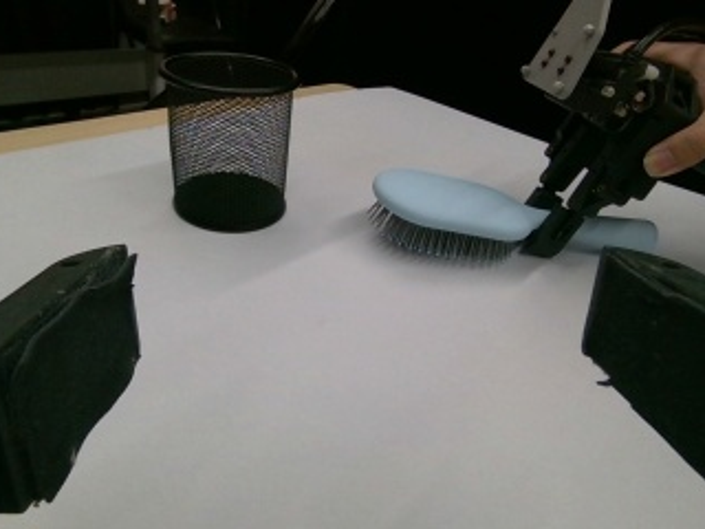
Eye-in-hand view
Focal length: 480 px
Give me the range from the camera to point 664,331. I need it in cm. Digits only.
8.2
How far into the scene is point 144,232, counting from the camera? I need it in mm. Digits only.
311
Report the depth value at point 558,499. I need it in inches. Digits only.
8.0
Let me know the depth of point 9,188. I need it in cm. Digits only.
32.7
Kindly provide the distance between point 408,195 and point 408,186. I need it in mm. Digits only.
12
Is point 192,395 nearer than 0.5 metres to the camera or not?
Yes.
